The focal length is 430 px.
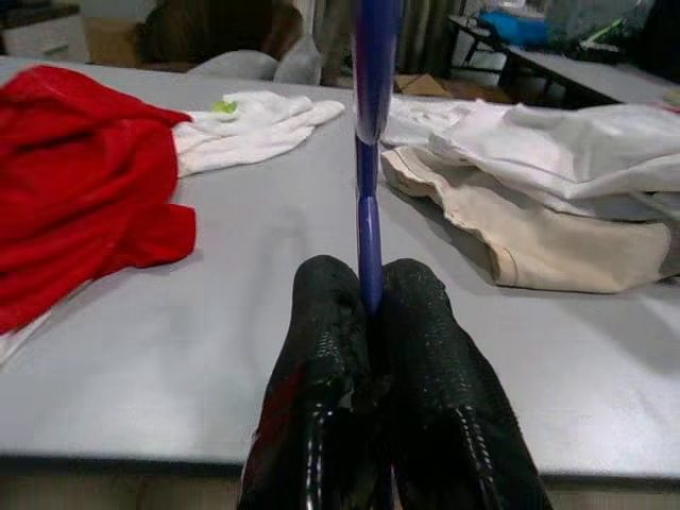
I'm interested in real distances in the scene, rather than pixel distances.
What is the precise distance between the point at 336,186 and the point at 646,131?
0.891 feet

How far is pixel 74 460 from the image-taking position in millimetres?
196

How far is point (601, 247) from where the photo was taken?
0.345 m

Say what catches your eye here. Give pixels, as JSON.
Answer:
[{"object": "purple hanger bar", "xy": [368, 228]}]

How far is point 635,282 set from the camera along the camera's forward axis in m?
0.334

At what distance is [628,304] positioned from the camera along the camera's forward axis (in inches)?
12.83

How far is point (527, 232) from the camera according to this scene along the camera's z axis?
0.380 m

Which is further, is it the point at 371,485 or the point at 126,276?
the point at 126,276

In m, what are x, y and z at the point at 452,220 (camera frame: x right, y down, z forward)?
(0.093, -0.026, 0.365)

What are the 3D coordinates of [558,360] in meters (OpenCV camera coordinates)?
(0.137, 0.068, 0.273)

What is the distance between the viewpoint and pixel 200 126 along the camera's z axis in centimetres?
48.6

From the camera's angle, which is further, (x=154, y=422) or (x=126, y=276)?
(x=126, y=276)

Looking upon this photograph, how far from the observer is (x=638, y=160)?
1.105 feet

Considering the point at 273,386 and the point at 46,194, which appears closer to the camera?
the point at 273,386

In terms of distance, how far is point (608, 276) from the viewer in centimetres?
33.6

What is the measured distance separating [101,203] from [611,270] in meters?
0.389

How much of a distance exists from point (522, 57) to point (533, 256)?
1.113 metres

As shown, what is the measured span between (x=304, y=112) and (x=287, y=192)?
9.11 inches
